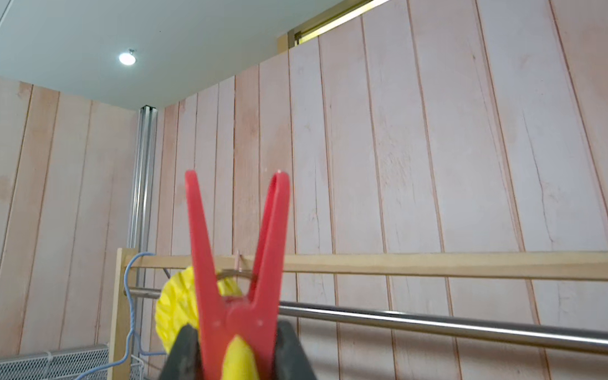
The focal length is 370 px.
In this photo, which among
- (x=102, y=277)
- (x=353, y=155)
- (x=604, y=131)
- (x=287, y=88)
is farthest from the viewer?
(x=102, y=277)

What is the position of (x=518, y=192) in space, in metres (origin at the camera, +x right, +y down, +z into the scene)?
(0.211, -0.003, 0.424)

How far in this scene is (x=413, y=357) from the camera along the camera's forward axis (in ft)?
1.55

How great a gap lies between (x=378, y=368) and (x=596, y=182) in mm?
289

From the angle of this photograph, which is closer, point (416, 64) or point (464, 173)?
point (464, 173)

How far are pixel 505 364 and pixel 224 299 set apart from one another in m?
0.41

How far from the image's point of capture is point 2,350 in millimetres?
623

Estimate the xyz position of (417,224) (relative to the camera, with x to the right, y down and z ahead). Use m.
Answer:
(0.130, 0.034, 0.484)

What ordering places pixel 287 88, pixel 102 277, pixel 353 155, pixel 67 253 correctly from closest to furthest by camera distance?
pixel 353 155 < pixel 287 88 < pixel 67 253 < pixel 102 277

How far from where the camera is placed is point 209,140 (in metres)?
0.75

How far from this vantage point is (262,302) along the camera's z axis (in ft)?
0.28

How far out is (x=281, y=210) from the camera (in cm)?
9.3

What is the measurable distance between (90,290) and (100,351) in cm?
11.6

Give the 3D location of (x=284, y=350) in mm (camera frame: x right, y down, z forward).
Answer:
(-5, 32, 86)

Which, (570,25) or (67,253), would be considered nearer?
(570,25)

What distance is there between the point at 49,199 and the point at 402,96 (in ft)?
2.25

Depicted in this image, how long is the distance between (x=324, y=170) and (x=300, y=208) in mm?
69

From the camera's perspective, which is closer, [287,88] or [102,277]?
[287,88]

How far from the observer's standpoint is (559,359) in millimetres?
398

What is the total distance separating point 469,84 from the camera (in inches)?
18.12

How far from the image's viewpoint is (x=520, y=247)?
0.42 metres

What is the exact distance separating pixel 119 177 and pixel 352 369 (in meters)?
0.61

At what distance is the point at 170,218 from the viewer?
79.9 centimetres
